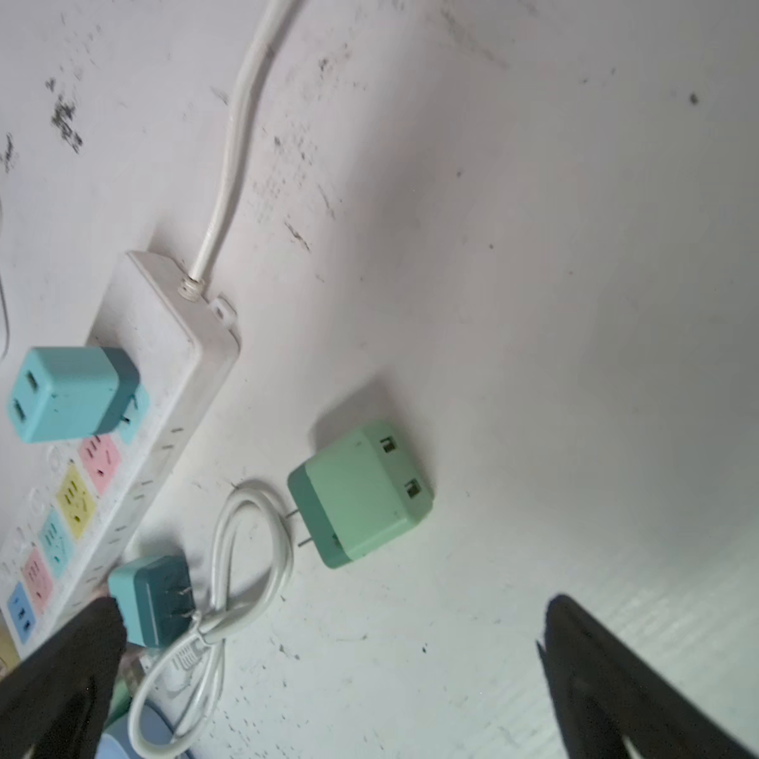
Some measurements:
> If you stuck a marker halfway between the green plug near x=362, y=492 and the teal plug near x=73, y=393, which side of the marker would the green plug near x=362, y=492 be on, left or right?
Right
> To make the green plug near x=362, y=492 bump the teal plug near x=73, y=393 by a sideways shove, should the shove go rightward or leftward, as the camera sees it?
Leftward
